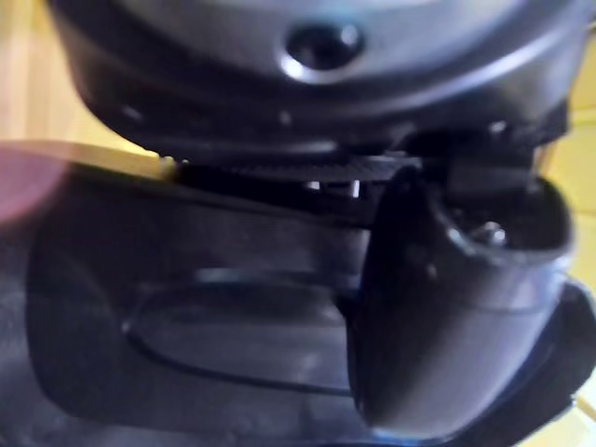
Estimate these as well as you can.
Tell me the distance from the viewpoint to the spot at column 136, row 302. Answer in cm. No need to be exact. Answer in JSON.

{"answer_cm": 10}

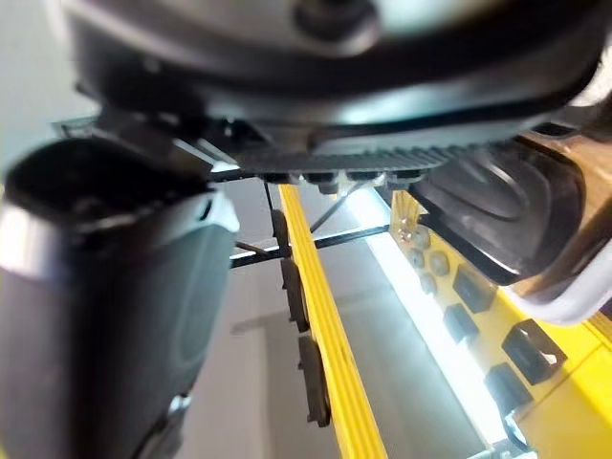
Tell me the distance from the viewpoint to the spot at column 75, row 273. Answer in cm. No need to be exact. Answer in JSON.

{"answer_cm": 4}

